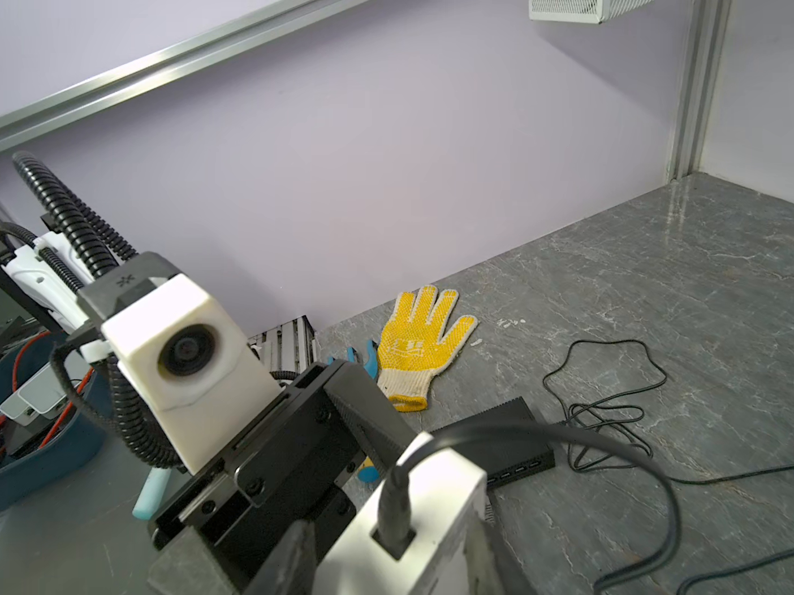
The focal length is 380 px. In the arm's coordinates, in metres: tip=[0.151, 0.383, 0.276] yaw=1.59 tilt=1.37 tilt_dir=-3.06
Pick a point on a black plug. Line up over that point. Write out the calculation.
Black plug: pixel (396, 499)
Where the gripper would land: (389, 548)
Gap right in the image ≈ 0.006 m
Gap up in the image ≈ 0.005 m
Image right, in the arm's axes = (cos(yaw), sin(yaw)) = (cos(1.59), sin(1.59)) = (-0.019, 1.000)
Image up, in the arm's axes = (-sin(yaw), cos(yaw)) = (-1.000, -0.019)
Move = gap right × image right + gap up × image up = 0.006 × (-0.019, 1.000) + 0.005 × (-1.000, -0.019) = (-0.005, 0.006) m
Target = tip + move = (0.151, 0.383) + (-0.005, 0.006) = (0.146, 0.389) m
Distance to move = √((-0.005)² + 0.006²) = 0.008 m
Lined up to begin with (within 0.02 m)? 0.008 < 0.02, so yes
